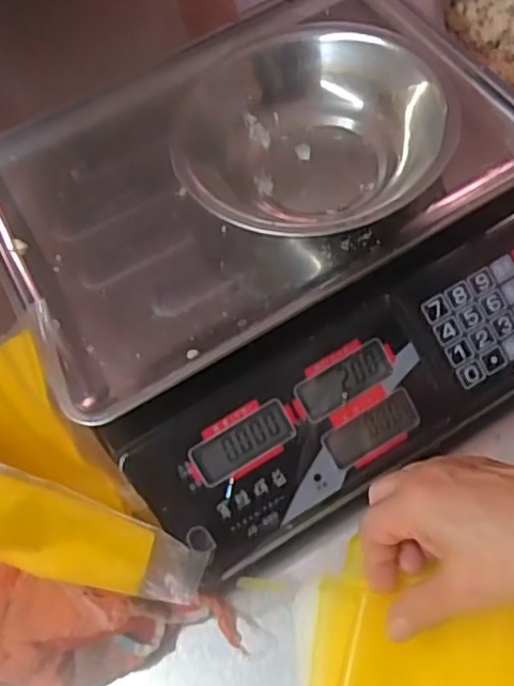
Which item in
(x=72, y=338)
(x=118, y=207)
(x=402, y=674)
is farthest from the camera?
(x=118, y=207)

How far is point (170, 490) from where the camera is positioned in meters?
0.40

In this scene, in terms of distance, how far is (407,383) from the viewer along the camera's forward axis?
0.42m

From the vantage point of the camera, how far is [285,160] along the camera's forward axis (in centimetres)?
43.9

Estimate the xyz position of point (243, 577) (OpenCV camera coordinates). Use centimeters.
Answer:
(-0.8, 14.2, 42.9)

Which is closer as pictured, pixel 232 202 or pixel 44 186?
pixel 232 202

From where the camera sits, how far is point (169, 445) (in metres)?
0.40

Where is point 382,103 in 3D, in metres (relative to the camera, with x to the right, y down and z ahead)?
(0.080, -0.154, 0.444)

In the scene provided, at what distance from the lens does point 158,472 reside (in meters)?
0.40

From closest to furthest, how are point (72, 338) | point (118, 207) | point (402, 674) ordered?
point (402, 674) → point (72, 338) → point (118, 207)

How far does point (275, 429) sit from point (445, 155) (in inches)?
7.59

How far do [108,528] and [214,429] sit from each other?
7.9 centimetres

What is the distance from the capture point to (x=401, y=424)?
421mm

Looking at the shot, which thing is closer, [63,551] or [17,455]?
[63,551]

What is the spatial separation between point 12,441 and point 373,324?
22.9cm

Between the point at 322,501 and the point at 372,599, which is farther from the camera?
the point at 322,501

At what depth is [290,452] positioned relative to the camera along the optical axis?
1.353 ft

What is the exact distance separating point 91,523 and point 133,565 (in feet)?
0.10

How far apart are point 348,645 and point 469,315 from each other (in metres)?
0.20

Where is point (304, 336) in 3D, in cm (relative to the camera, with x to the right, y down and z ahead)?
(2.8, -0.4, 40.7)

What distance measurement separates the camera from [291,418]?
16.17 inches

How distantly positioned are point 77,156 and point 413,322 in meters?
0.25

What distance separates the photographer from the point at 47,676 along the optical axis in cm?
39.9
